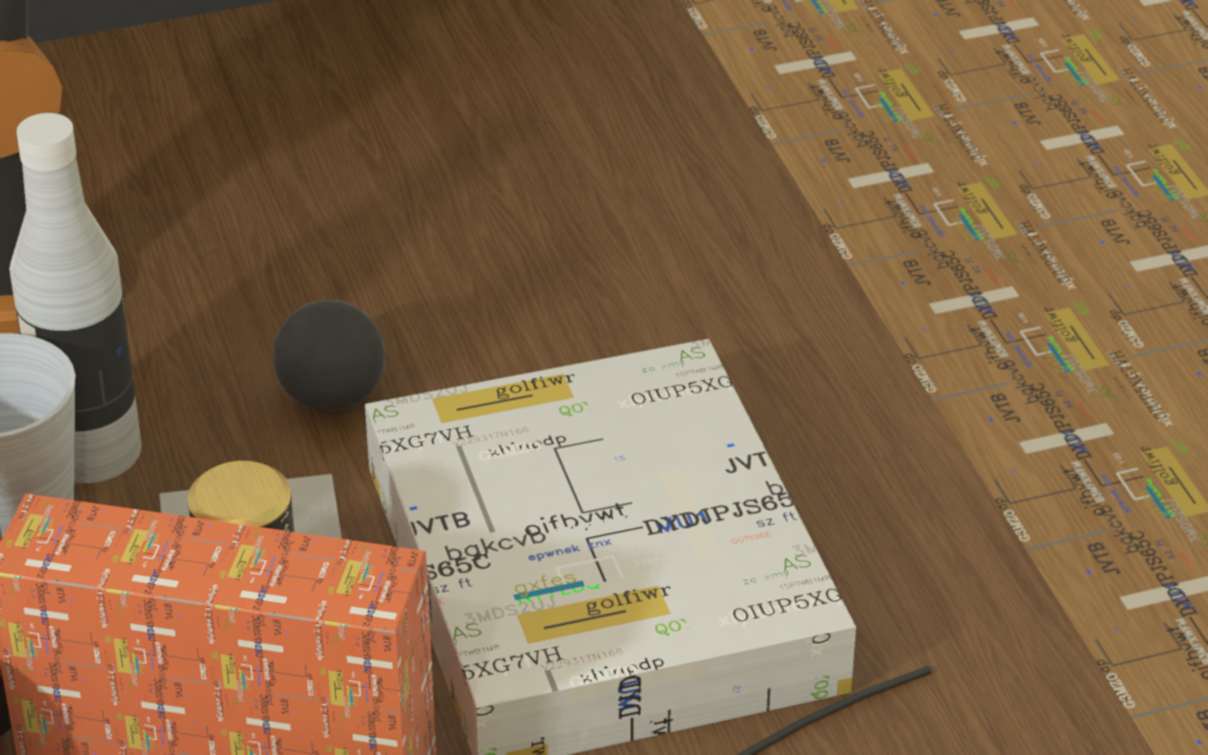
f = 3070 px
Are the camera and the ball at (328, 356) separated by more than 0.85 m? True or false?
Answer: true
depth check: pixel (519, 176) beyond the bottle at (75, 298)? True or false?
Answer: true
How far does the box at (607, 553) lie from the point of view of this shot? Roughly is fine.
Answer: approximately 1.7 m
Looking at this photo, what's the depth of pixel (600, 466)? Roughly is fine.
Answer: approximately 1.7 m
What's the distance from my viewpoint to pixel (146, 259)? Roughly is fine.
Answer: approximately 2.0 m
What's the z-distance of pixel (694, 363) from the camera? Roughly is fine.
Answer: approximately 1.8 m
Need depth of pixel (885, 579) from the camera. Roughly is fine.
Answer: approximately 1.7 m
